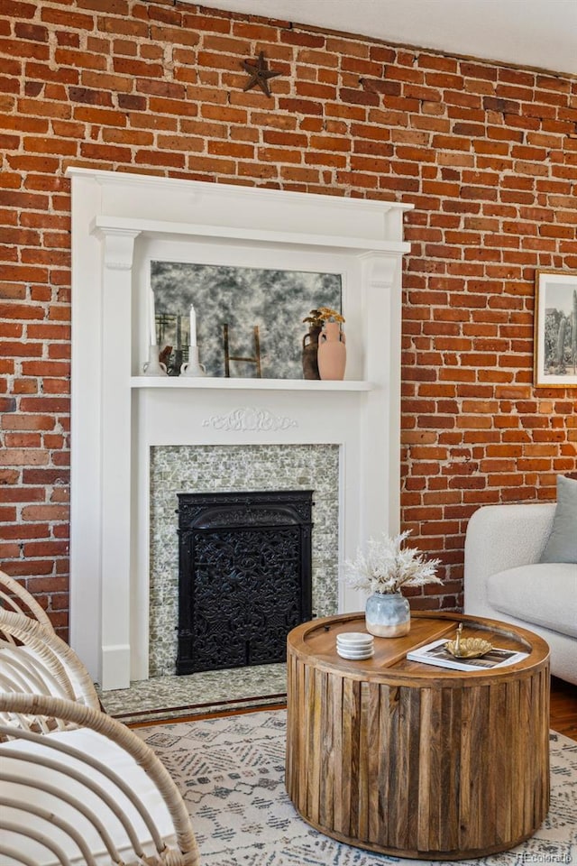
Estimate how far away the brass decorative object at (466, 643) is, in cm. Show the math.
Opposite edges: (456, 627), (491, 651)
Physical span ~ 12.4 cm
Apparent span = sqrt((491 - 456)**2 + (651 - 627)**2) = 42 px
Focal length ~ 840 px
Distance from the camera = focal length * physical span / apparent span = 840 * 12.4 / 42 = 248.0 cm
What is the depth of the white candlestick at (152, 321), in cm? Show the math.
Opposite edges: (152, 290), (153, 346)
Physical span ~ 24.7 cm
Apparent span = sqrt((153 - 152)**2 + (346 - 290)**2) = 56 px
Distance from the camera = focal length * physical span / apparent span = 840 * 24.7 / 56 = 370.5 cm
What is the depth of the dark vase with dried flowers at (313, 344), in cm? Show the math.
Opposite edges: (314, 309), (311, 380)
Physical span ~ 33.3 cm
Apparent span = sqrt((314 - 311)**2 + (380 - 309)**2) = 71 px
Distance from the camera = focal length * physical span / apparent span = 840 * 33.3 / 71 = 394.0 cm
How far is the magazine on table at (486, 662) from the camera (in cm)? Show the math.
Opposite edges: (406, 658), (528, 654)
Physical span ~ 35.3 cm
Apparent span = sqrt((528 - 406)**2 + (658 - 654)**2) = 122 px
Distance from the camera = focal length * physical span / apparent span = 840 * 35.3 / 122 = 243.0 cm
